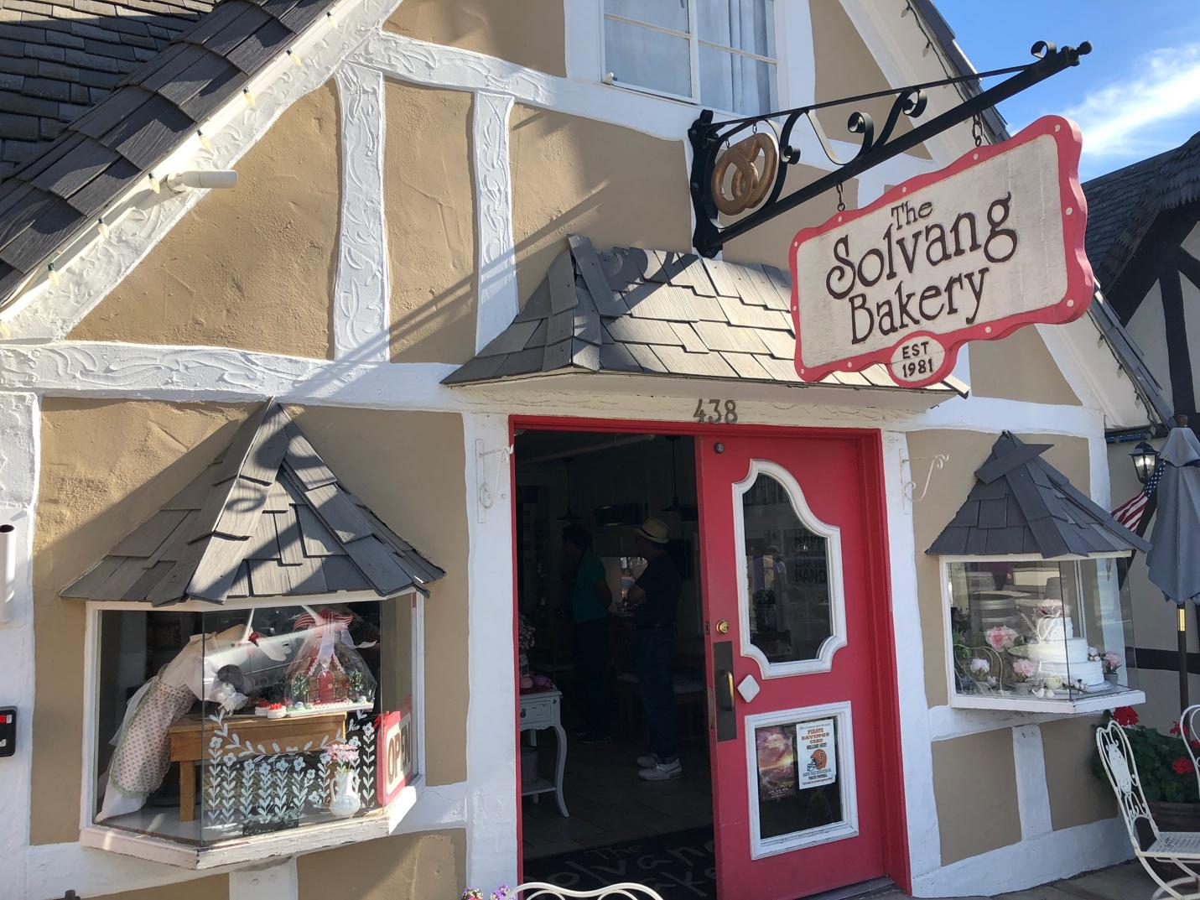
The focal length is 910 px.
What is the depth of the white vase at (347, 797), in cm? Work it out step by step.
Endpoints: (345, 770), (345, 818)
True size: about 18.1 cm
Apparent size = 818 - 770 = 48 px
Distance = focal length * true size / apparent size = 910 * 18.1 / 48 = 343.1 cm
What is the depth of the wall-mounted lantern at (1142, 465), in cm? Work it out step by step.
Endpoints: (1144, 440), (1144, 484)
True size: about 29.1 cm
Apparent size = 484 - 440 = 44 px
Distance = focal length * true size / apparent size = 910 * 29.1 / 44 = 601.8 cm
